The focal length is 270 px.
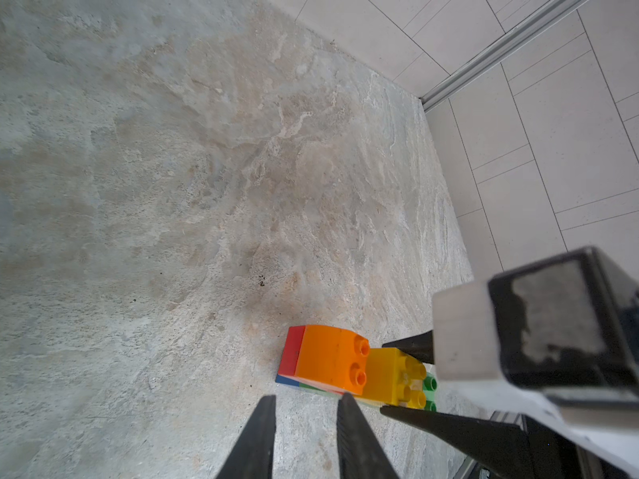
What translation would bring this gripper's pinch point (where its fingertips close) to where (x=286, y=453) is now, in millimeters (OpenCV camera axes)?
(-26, 129, 143)

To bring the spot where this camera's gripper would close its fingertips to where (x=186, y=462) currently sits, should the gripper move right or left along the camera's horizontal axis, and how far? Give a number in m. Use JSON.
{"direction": "left", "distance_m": 0.093}

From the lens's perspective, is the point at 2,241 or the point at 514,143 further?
the point at 514,143

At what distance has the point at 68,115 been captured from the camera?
0.646 feet

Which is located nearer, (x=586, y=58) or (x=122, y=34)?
(x=122, y=34)

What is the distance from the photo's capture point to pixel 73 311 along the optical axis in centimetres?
16.7

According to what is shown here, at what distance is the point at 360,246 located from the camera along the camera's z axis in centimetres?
39.3

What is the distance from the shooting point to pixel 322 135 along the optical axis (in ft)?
1.33

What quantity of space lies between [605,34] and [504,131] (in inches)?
7.90

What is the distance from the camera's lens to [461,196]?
73.1cm

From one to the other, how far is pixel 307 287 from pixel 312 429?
13.4 cm

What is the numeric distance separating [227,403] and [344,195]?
28.9 cm

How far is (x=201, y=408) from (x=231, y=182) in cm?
19.5

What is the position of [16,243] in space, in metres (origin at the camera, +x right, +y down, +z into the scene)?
(-0.191, 0.002, 0.159)

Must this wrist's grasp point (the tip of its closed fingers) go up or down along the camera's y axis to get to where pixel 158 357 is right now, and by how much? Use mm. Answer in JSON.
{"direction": "down", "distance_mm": 28}

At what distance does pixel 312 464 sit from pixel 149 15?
44.4 centimetres

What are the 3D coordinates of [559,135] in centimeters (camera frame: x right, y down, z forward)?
(50.8, -20.6, 60.5)

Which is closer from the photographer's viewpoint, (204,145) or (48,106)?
(48,106)

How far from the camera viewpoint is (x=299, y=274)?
0.30m

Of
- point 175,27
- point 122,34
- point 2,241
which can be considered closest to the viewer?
point 2,241

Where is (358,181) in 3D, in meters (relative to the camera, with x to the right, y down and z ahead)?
(0.061, -0.086, 0.438)

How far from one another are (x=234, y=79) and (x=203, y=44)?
0.04 meters

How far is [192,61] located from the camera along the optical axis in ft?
0.94

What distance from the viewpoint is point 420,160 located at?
24.88 inches

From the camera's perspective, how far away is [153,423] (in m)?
0.18

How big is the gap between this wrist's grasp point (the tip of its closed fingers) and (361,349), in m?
0.10

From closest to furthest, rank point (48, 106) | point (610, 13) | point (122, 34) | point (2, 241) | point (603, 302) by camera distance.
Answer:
point (603, 302)
point (2, 241)
point (48, 106)
point (122, 34)
point (610, 13)
